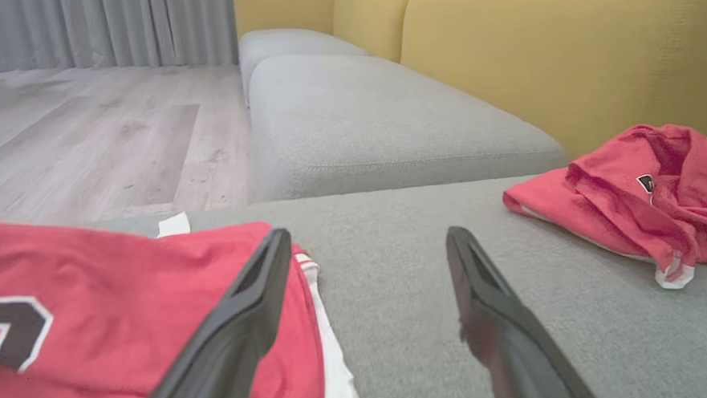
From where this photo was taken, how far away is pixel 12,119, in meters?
Approximately 1.880 meters.
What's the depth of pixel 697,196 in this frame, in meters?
Estimated at 0.312 meters.
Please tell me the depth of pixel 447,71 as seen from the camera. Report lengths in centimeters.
126.3 centimeters or so.
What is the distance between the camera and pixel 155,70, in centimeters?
Looks like 300.5 centimeters.
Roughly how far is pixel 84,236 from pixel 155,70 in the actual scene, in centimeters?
My estimate is 323.7 centimeters.
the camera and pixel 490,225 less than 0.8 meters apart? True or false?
true
